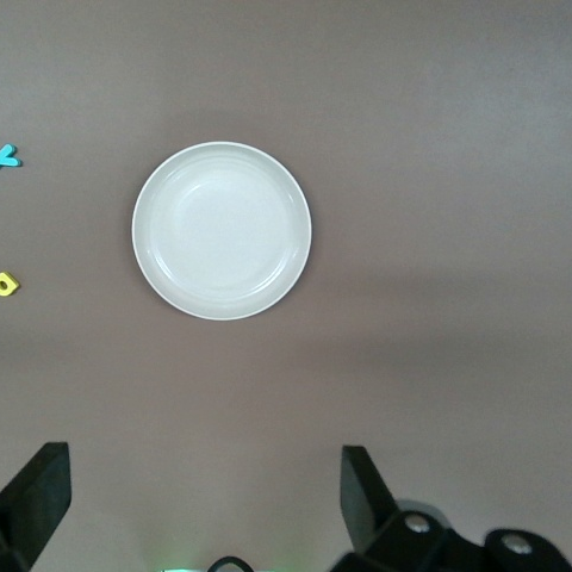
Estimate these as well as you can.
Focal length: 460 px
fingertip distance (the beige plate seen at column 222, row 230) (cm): 38.7
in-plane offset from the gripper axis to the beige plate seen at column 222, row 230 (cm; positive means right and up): -0.6, 8.2
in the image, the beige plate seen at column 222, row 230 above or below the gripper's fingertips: above
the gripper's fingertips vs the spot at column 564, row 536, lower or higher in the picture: higher
